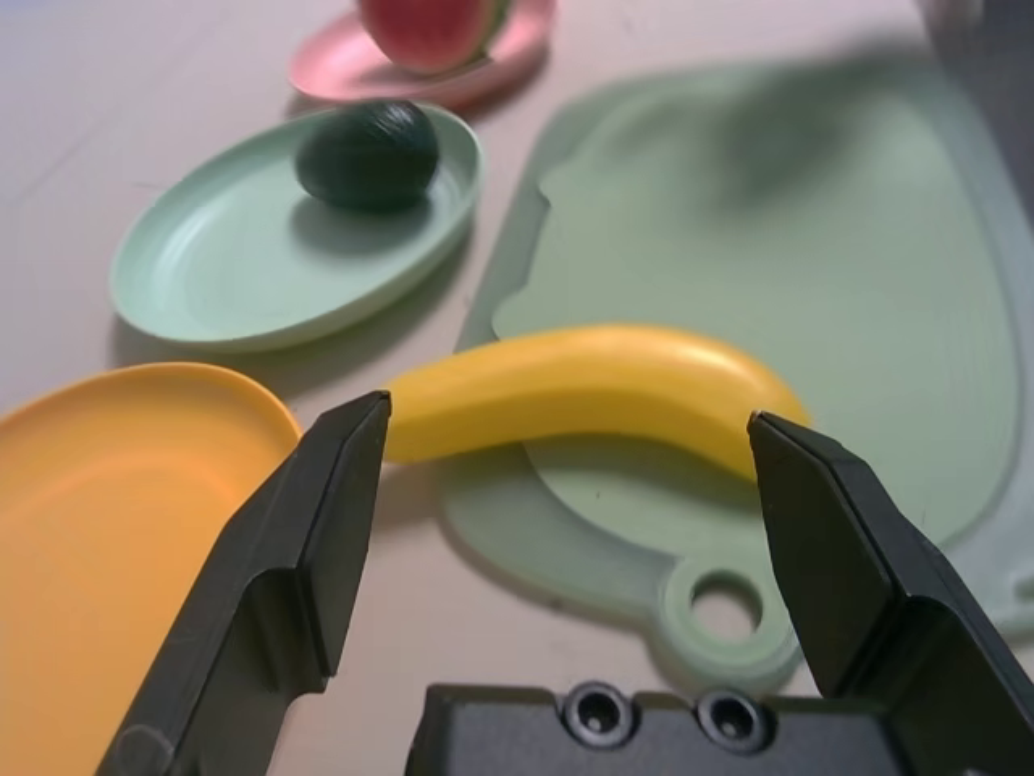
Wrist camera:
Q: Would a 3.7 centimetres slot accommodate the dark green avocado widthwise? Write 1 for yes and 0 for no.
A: 0
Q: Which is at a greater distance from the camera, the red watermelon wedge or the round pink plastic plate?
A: round pink plastic plate
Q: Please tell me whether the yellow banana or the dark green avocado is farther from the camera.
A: dark green avocado
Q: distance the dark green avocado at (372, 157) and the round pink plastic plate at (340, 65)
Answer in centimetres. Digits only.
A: 22.2
